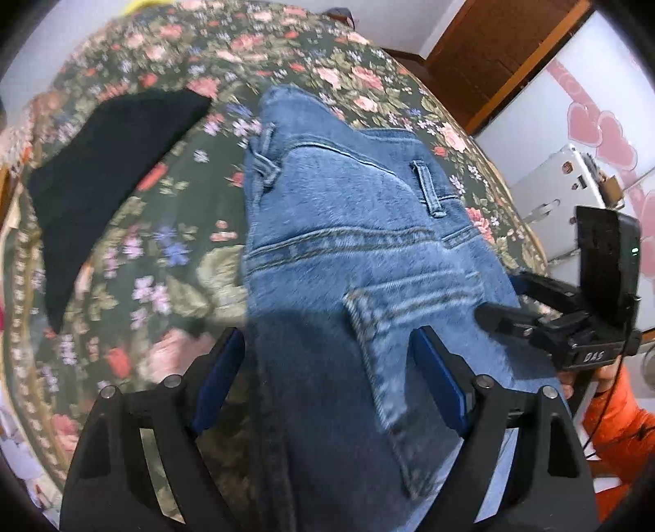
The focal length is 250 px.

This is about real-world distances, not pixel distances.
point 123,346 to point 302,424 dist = 111 mm
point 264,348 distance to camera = 100 mm
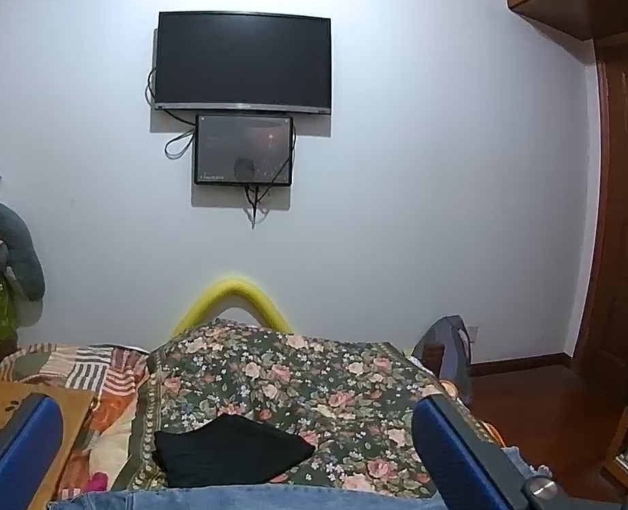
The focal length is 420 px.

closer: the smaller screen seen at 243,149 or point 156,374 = point 156,374
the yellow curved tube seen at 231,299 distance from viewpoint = 1813 mm
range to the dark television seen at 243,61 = 1601 mm
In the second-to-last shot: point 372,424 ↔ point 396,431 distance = 13 mm
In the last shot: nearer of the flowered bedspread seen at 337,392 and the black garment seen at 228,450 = the black garment
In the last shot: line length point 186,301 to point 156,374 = 872 mm
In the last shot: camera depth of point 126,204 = 1653 mm
